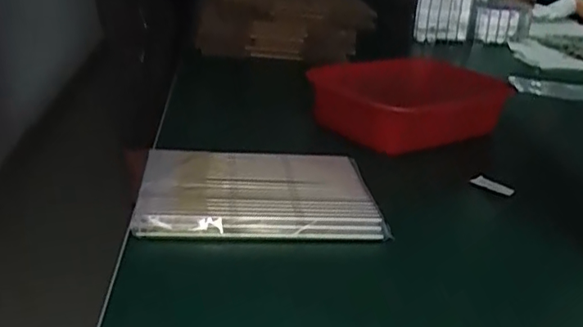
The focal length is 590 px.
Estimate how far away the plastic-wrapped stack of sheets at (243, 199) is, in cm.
62.1
